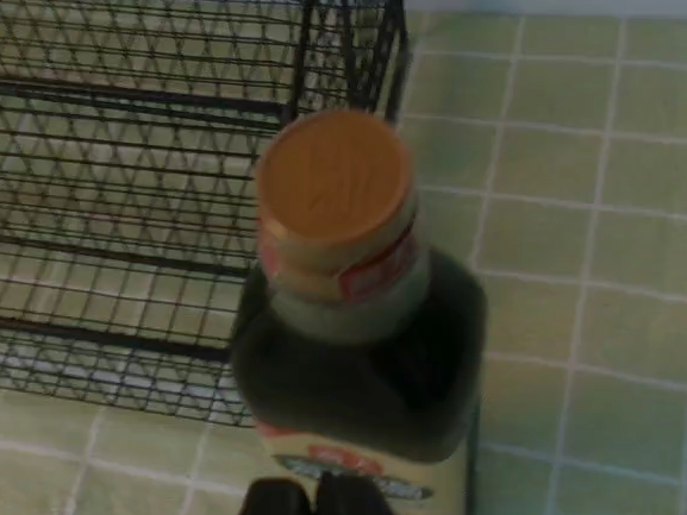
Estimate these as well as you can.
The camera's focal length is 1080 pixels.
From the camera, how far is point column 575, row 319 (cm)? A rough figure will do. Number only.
48
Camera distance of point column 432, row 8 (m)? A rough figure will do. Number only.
0.58
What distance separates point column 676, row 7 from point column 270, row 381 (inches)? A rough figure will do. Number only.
14
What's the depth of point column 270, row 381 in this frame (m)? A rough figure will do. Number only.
0.27
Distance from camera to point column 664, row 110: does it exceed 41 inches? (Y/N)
N
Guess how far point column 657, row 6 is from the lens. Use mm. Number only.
551
